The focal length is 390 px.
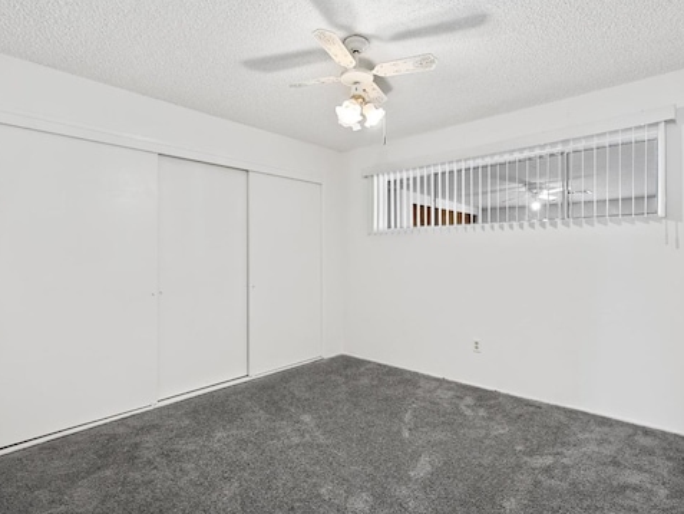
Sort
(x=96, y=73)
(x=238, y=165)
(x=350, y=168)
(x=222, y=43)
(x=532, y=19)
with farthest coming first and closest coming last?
(x=350, y=168) > (x=238, y=165) > (x=96, y=73) > (x=222, y=43) > (x=532, y=19)

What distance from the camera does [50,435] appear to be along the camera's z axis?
281cm

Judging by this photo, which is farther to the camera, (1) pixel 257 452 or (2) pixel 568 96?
(2) pixel 568 96

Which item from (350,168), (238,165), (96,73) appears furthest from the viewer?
(350,168)

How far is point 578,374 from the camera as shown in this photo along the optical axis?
2.97m

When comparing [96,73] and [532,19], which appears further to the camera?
[96,73]

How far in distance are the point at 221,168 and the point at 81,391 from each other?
2103 millimetres

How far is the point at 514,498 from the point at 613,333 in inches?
62.3

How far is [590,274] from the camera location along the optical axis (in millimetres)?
2921

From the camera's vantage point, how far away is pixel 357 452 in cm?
244

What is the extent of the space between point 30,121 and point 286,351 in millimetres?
2844

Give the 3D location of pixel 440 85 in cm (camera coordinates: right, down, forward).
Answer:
(74, -127, 287)

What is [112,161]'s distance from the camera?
3.09 meters

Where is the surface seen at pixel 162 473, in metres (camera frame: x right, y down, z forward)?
(-1.00, 1.22, 2.32)

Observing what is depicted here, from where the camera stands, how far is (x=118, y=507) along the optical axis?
6.63 feet

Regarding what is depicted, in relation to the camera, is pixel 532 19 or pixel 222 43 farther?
pixel 222 43

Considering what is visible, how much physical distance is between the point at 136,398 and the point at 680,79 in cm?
458

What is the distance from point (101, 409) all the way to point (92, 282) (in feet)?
3.09

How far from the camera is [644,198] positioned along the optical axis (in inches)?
104

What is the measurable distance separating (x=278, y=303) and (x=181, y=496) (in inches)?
89.3

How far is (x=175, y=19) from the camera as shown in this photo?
2.16m

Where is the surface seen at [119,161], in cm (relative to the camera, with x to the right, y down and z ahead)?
(-167, -72, 313)

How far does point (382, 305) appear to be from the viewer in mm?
4371
